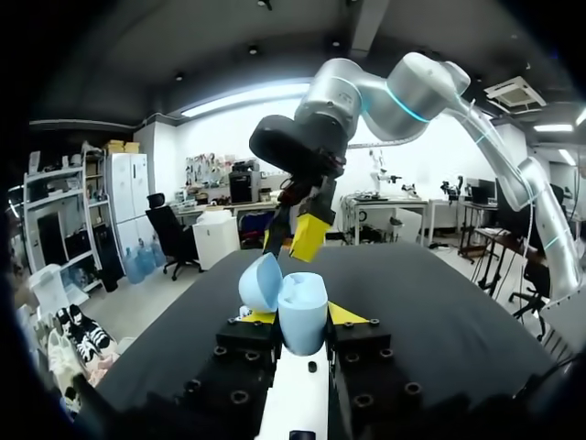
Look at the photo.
Is the spot at pixel 449,257 more distant from the camera than 1 metre? Write 1 for yes and 0 for no.
Answer:
1
Is the spot at pixel 193,234 more distant from the camera than 3 metres? Write 1 for yes and 0 for no.
Answer:
0
Is the spot at pixel 352,162 more distant from the camera than 1 metre? Write 1 for yes and 0 for no.
Answer:
1
